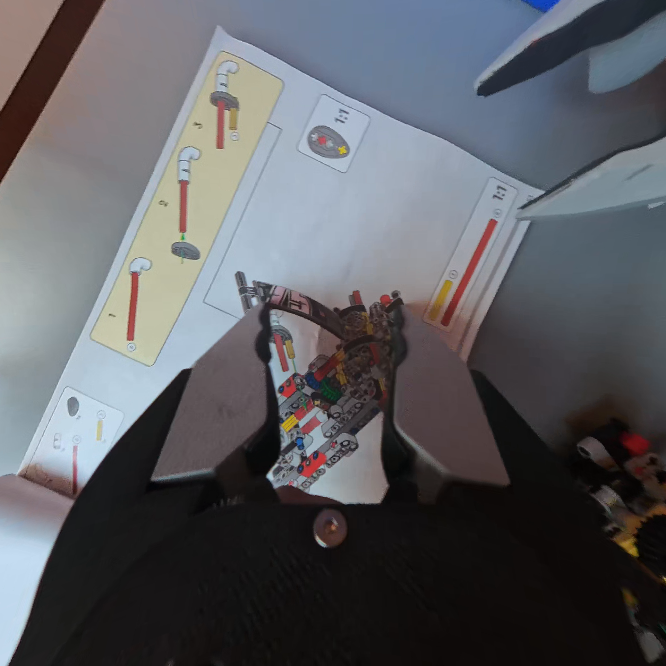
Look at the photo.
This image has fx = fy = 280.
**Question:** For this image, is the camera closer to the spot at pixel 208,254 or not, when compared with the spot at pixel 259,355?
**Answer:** no

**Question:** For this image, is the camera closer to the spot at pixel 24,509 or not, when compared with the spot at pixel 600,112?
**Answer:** yes

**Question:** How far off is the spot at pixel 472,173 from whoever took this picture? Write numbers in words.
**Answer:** fifteen centimetres

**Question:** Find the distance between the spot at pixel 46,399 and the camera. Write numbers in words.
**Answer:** fifteen centimetres

